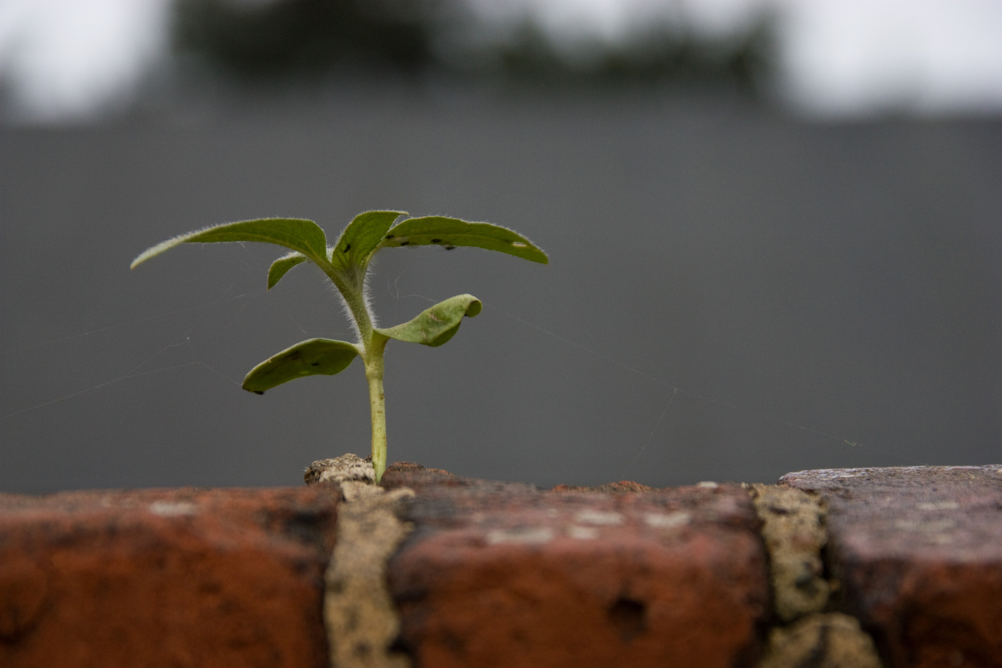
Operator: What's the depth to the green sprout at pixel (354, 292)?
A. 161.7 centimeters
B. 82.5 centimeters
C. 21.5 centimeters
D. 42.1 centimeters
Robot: C. 21.5 centimeters
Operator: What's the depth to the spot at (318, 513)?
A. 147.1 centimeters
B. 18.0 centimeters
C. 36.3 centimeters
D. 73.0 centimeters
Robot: B. 18.0 centimeters
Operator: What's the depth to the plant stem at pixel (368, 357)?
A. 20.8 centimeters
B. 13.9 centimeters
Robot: A. 20.8 centimeters
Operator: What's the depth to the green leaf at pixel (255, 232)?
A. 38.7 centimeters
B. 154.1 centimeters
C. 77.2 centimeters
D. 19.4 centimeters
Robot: D. 19.4 centimeters
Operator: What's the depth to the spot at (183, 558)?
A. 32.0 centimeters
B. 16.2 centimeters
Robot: B. 16.2 centimeters
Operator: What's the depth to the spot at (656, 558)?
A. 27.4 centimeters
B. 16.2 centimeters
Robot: B. 16.2 centimeters
